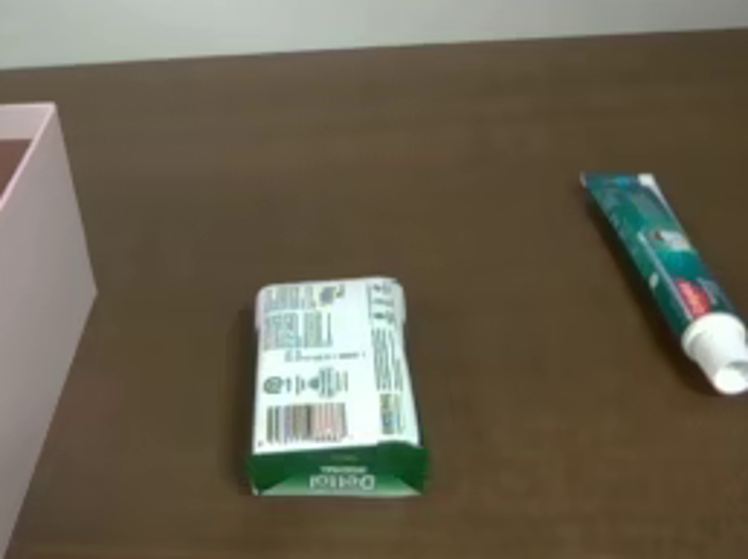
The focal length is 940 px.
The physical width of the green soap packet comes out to 51 millimeters.
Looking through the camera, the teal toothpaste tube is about 420 millimeters away.
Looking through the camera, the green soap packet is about 291 millimeters away.
